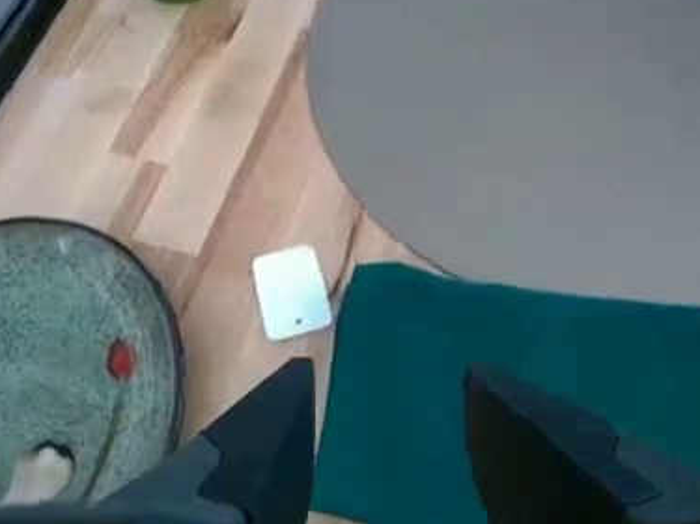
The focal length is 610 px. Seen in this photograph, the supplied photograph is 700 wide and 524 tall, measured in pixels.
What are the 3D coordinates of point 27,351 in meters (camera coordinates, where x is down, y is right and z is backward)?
(0.047, -0.170, -0.312)

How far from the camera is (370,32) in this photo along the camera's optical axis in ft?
1.29

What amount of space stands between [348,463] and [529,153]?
0.633 feet

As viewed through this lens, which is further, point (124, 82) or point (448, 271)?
point (124, 82)

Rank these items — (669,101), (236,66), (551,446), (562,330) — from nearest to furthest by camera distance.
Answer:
(551,446) → (562,330) → (669,101) → (236,66)

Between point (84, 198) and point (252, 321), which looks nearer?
point (252, 321)

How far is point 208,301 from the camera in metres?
0.32

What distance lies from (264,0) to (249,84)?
0.240 feet

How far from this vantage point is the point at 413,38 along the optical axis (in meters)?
0.39

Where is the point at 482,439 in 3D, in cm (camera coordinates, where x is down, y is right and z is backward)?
(2.8, 2.1, -9.5)

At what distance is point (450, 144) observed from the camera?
0.35m

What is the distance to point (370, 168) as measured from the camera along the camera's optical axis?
1.138 ft

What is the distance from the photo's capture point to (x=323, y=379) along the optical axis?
29.7cm

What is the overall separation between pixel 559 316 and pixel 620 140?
4.46 inches

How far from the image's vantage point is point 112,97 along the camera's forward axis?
15.63 inches

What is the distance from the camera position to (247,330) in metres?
0.31

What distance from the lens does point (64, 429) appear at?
0.956ft

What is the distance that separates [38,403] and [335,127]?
22.1 centimetres

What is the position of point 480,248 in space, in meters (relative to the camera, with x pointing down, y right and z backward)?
(-0.007, 0.068, -0.316)

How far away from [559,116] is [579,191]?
5.0cm

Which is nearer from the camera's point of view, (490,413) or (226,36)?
(490,413)

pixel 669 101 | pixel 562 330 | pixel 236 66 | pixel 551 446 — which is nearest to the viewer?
pixel 551 446

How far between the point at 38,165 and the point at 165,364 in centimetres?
18.1
